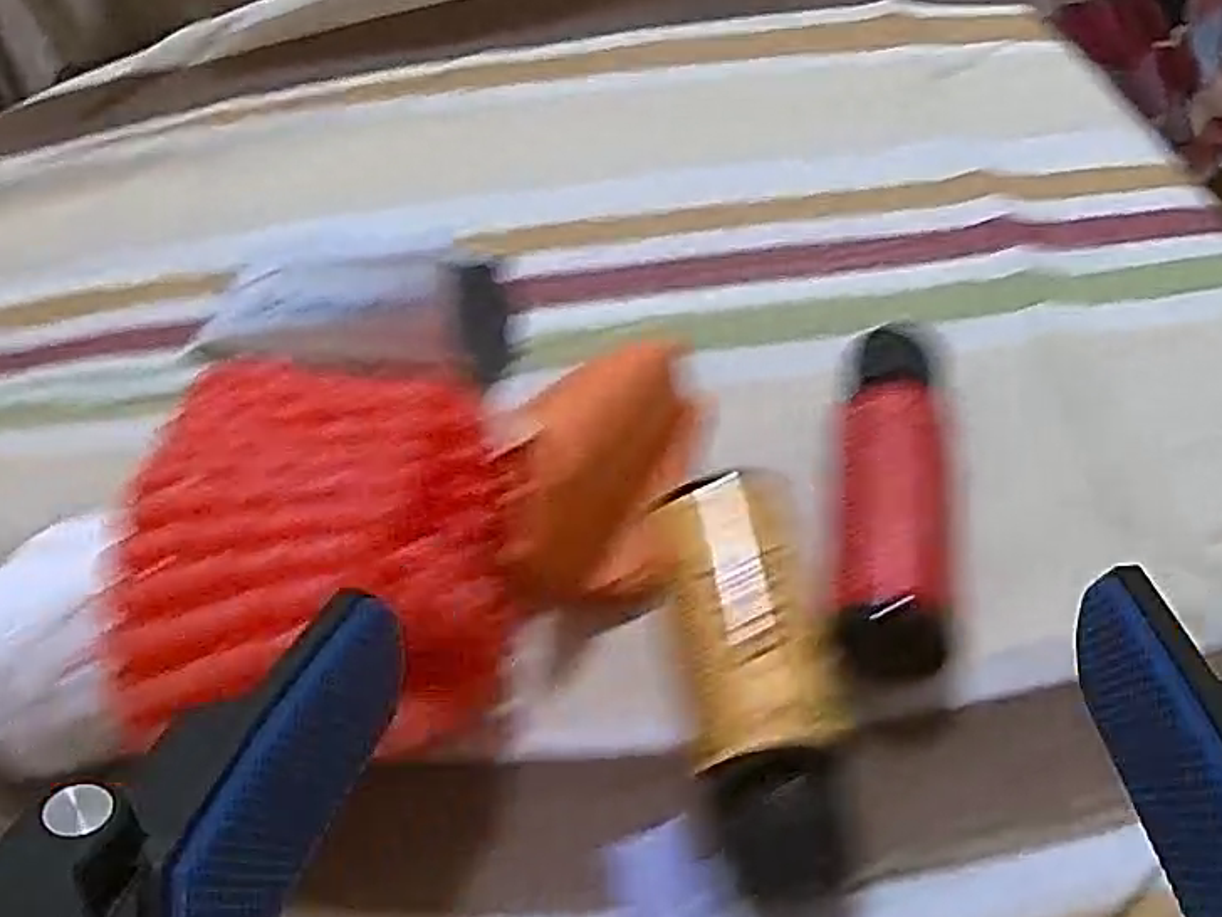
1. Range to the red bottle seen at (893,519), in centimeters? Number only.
17
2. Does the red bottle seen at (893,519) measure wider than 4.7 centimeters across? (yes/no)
no
